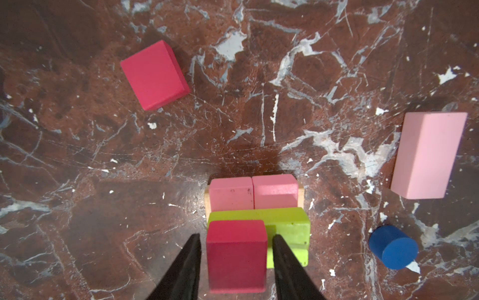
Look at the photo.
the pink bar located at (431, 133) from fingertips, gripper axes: right by 0.135 m, up by 0.045 m, forward by 0.045 m
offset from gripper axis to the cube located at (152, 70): left by 0.052 m, up by 0.082 m
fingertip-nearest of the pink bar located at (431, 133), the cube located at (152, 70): the cube
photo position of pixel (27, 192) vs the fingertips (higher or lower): higher
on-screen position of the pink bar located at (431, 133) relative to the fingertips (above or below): above
